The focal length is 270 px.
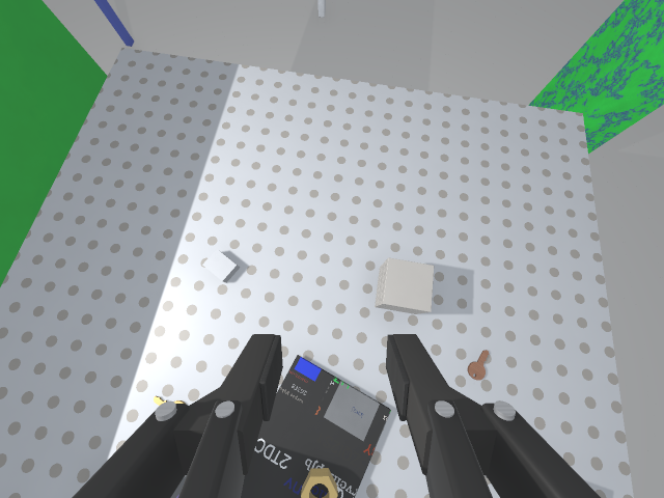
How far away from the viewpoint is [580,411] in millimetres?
318

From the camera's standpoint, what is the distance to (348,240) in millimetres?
371

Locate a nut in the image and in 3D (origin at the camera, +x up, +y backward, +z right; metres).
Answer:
(320, 477), at (-0.231, -0.271, -0.012)

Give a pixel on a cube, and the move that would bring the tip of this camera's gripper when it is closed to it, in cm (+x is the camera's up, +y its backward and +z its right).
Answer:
(405,286), offset (-0.2, -19.5, 8.1)

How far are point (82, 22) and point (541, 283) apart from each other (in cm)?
277.6

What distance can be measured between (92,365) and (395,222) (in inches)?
16.46

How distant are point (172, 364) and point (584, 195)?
611mm

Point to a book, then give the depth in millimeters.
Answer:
(314, 436), 296 millimeters

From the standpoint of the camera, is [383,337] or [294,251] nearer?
[383,337]

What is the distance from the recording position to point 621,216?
4.690 feet

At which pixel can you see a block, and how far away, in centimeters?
(221,266), 34.2 centimeters

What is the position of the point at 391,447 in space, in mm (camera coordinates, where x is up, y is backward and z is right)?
(-224, -303, 67)

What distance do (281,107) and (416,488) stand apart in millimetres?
535

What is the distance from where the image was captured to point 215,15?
177.5cm

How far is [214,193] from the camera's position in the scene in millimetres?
386

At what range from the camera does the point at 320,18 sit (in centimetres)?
178.9

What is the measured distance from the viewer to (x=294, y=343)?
33.1 centimetres

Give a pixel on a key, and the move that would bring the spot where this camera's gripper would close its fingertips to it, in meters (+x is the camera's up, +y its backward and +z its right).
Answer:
[478, 366], offset (-0.103, -0.220, 0.177)

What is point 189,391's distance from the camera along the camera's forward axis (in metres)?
0.31

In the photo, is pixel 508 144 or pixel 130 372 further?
pixel 508 144

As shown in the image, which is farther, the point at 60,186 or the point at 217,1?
the point at 217,1

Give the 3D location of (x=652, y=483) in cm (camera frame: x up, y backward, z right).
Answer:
(-95.7, -109.4, 130.3)
